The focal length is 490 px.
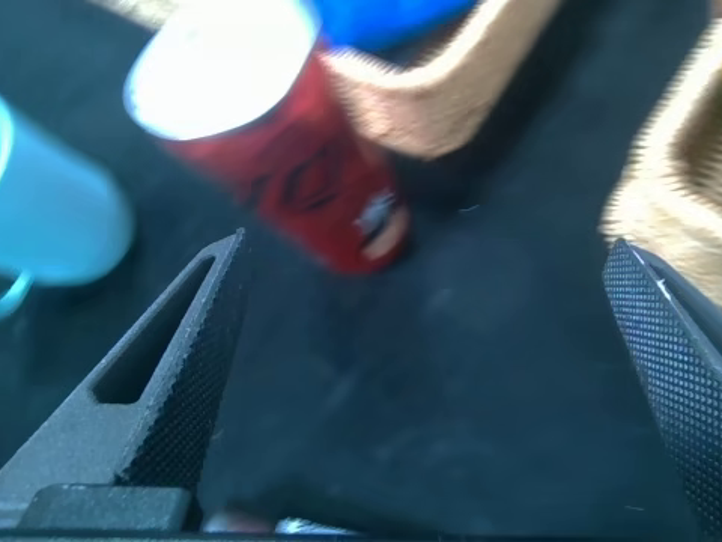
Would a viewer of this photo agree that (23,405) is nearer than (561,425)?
No

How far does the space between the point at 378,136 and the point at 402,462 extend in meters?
0.180

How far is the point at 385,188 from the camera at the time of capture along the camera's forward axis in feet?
0.715

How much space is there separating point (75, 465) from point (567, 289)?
0.716 feet

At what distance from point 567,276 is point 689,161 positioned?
0.083 meters

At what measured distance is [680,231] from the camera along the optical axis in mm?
187

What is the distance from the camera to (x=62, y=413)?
3.11 inches

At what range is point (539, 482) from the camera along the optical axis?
0.217 meters

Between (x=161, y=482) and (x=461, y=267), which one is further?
(x=461, y=267)

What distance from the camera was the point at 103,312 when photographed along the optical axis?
31.1cm

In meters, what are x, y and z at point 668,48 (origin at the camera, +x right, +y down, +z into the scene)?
(0.166, -0.119, 0.251)

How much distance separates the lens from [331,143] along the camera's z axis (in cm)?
16.3

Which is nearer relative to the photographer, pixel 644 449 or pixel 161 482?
pixel 161 482

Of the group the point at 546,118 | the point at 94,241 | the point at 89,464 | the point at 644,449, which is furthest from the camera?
the point at 94,241

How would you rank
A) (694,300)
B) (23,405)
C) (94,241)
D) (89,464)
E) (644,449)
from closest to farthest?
(89,464), (694,300), (644,449), (94,241), (23,405)

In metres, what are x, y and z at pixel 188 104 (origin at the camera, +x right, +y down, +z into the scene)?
(-0.049, -0.048, 0.144)

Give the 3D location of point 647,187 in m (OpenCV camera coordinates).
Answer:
(0.110, -0.032, 0.180)

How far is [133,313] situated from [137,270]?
2.8 centimetres

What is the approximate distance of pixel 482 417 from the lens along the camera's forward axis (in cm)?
23.1

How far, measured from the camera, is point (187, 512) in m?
0.067

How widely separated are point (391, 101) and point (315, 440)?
0.174 metres

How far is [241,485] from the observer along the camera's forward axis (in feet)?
0.846

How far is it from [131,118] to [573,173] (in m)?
0.292
